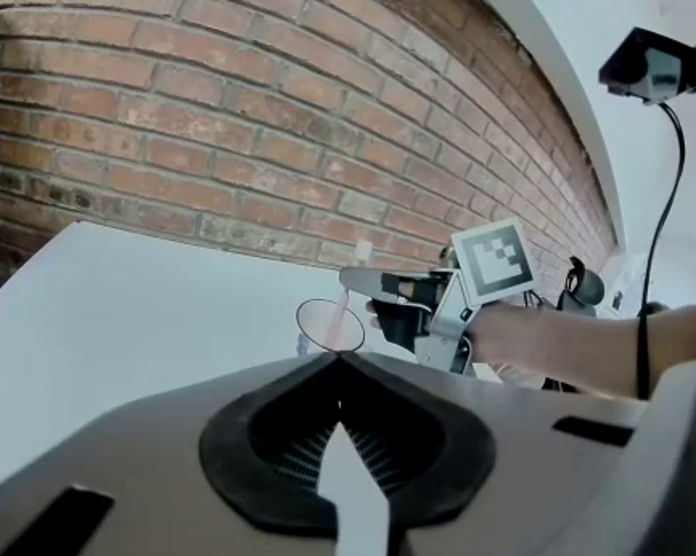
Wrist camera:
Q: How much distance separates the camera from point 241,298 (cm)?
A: 36.6 cm.
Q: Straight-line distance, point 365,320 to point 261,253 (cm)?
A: 24.4 cm.
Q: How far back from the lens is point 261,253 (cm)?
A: 46.9 cm.
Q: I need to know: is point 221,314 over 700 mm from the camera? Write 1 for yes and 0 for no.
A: 0
